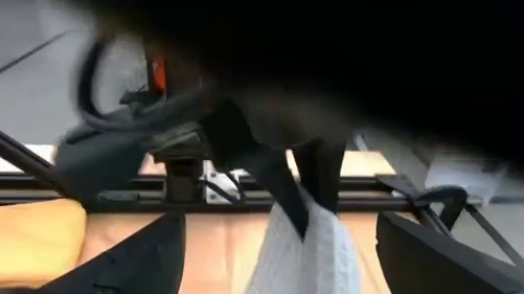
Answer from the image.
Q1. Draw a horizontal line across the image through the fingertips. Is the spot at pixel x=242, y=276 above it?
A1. no

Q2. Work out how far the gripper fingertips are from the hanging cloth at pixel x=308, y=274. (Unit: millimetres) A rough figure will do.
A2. approx. 44 mm

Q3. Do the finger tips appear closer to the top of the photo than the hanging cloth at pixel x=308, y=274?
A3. yes

